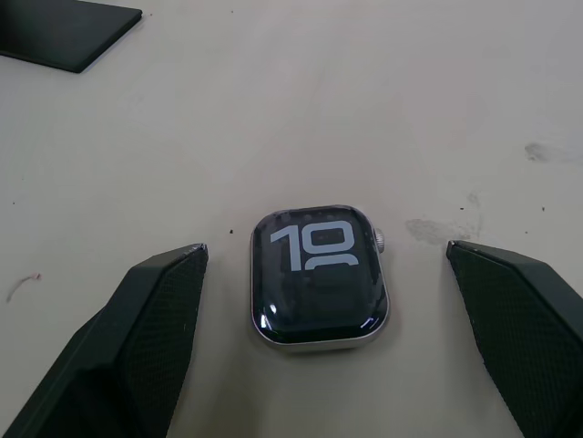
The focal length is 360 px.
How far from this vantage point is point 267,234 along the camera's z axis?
0.10 m

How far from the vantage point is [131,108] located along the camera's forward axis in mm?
156

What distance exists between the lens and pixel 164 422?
0.07 m

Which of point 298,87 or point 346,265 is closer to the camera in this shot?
point 346,265

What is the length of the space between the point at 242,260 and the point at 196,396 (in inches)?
1.51

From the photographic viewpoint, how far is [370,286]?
0.292ft

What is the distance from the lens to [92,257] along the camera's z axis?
11.2cm

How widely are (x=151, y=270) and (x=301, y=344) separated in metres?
0.04

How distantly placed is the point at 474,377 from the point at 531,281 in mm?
31

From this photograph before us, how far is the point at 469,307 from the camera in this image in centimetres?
9.3

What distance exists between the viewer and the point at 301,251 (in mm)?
95

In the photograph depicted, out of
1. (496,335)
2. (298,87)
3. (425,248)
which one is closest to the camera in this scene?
(496,335)

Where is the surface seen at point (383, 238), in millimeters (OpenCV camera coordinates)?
(28, 7, 109)

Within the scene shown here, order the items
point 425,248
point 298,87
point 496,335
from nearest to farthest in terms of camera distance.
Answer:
point 496,335 < point 425,248 < point 298,87

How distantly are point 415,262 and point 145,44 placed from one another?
17.1 centimetres

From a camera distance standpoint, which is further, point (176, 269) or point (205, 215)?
point (205, 215)

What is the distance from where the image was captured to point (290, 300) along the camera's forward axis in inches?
3.47

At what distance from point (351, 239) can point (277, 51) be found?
11.5 cm

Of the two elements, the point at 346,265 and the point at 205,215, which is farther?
the point at 205,215

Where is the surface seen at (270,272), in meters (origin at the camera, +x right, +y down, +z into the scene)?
(-0.005, 0.015, 0.094)

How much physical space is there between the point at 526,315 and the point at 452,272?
0.113ft

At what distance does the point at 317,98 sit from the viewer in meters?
0.15

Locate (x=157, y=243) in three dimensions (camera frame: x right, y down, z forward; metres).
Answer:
(-0.042, 0.009, 0.114)
